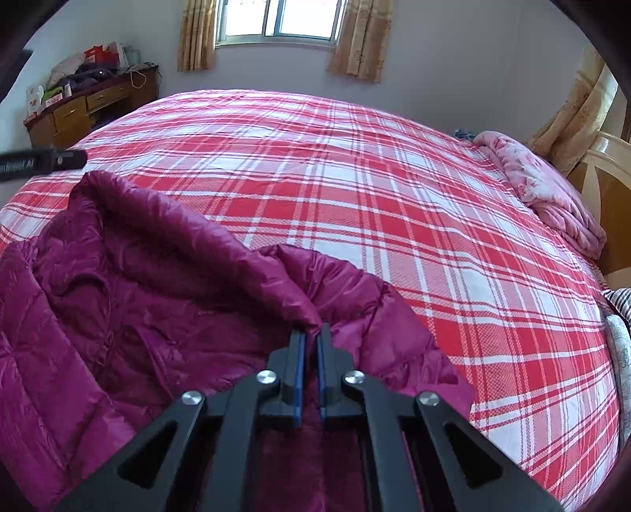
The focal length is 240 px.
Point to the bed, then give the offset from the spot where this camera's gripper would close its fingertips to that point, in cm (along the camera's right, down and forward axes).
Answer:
[355, 177], offset (5.9, -15.6, 16.5)

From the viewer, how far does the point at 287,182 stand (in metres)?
0.263

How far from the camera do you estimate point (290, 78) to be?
1.269 m

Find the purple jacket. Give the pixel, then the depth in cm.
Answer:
(130, 299), 13.3 cm

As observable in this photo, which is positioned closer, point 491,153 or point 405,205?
point 405,205

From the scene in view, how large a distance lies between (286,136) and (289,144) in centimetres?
4.5

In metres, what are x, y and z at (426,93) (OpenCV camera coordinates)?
(0.784, -1.170, 1.149)

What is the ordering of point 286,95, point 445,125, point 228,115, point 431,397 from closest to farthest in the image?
point 431,397 < point 228,115 < point 286,95 < point 445,125

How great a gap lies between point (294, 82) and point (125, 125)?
1302mm

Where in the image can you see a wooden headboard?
(607, 184)

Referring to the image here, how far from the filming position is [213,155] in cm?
29.8

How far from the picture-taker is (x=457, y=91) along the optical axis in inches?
41.79

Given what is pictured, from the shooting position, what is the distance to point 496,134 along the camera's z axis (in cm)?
55.6

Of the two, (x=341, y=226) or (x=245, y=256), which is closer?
(x=245, y=256)

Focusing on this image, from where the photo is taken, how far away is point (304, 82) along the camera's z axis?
128.3cm

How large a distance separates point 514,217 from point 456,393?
0.434 meters

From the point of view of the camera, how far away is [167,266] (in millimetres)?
145

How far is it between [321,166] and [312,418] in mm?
294

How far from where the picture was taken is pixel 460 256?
0.220 m

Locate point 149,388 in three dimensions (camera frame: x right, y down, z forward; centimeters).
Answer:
(-9.1, 6.8, 10.4)
